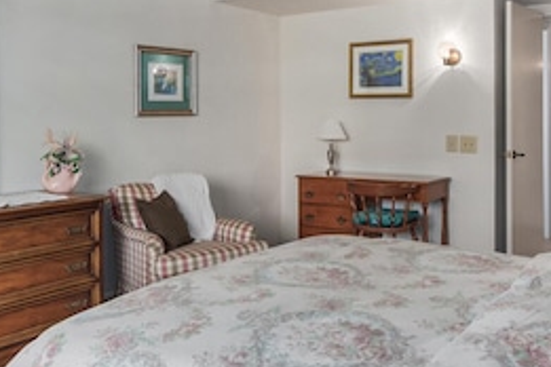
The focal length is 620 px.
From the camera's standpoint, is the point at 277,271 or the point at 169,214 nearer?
the point at 277,271

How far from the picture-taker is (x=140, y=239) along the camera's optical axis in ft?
12.1

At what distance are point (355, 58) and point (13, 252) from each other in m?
3.15

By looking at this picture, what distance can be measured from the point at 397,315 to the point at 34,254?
2.09 meters

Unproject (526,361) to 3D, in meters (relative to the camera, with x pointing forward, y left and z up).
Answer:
(1.33, -0.51, -0.36)

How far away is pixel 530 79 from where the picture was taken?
495 cm

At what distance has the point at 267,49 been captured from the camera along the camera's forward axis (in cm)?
537

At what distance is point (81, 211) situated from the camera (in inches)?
133

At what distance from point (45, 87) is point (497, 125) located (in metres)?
3.17

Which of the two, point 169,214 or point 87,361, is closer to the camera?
point 87,361

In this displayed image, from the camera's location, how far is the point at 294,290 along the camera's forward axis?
197 centimetres

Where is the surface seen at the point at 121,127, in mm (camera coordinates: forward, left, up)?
(4140, 1038, 386)

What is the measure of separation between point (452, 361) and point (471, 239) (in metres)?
3.56

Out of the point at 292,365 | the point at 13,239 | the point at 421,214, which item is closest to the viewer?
the point at 292,365

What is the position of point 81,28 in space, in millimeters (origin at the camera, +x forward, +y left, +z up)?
(3829, 1231, 987)

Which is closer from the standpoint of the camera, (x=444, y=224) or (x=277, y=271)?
(x=277, y=271)

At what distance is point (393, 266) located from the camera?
232 cm

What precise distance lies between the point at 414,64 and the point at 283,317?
359cm

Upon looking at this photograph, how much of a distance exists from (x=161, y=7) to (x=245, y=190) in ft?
5.50

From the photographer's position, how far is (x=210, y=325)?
162 centimetres

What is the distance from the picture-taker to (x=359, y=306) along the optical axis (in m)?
1.80

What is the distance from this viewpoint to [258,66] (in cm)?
529

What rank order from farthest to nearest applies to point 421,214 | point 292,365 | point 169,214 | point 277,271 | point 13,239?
point 421,214, point 169,214, point 13,239, point 277,271, point 292,365
